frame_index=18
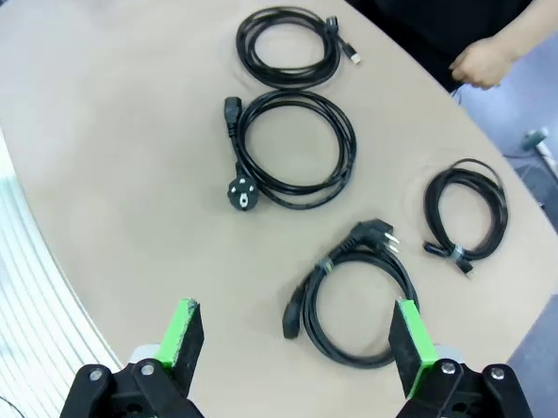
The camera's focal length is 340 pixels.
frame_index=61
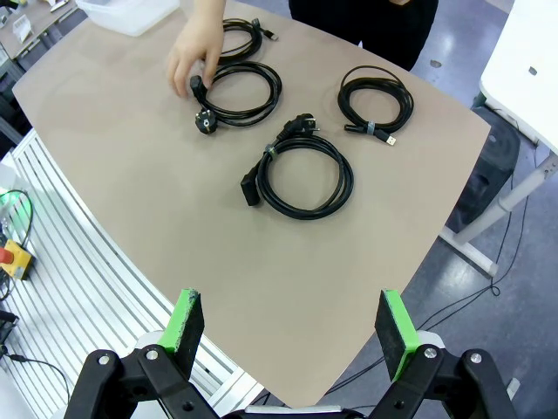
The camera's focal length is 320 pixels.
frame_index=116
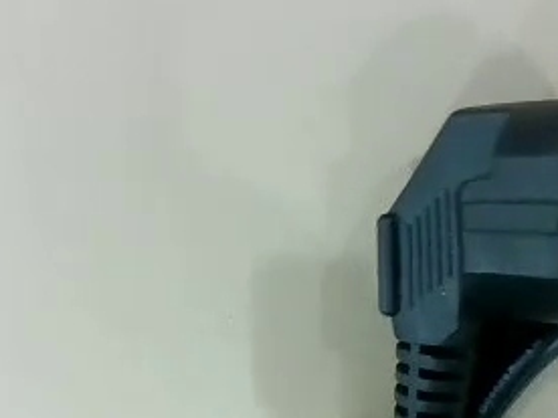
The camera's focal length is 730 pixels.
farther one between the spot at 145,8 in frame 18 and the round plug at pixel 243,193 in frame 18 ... the spot at 145,8 in frame 18
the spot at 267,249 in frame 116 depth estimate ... 150 mm
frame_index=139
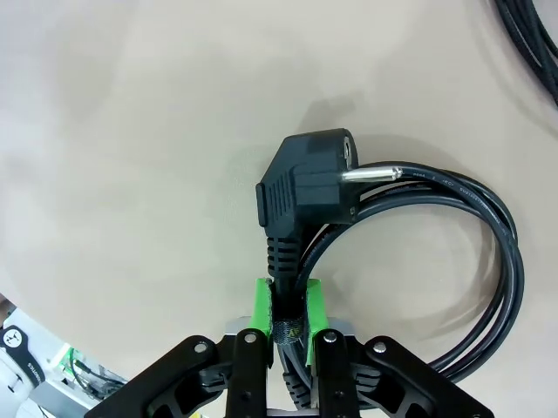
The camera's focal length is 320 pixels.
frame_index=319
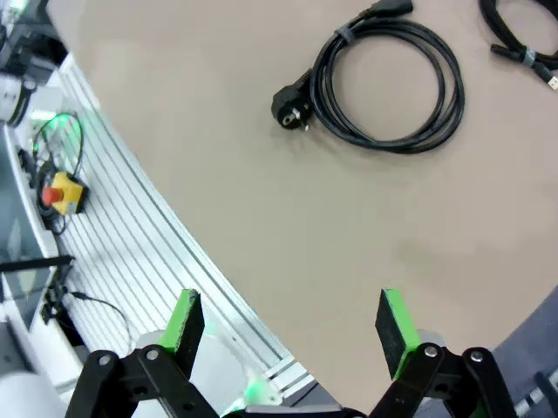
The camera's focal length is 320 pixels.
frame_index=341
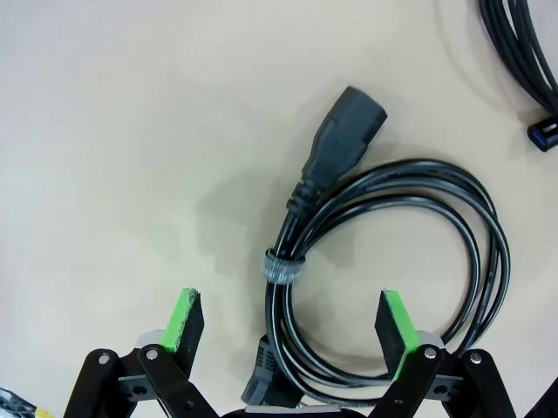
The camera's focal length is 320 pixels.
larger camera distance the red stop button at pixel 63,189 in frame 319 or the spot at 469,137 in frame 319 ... the red stop button at pixel 63,189 in frame 319
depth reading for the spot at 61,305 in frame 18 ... 510 mm
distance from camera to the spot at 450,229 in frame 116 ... 115 mm
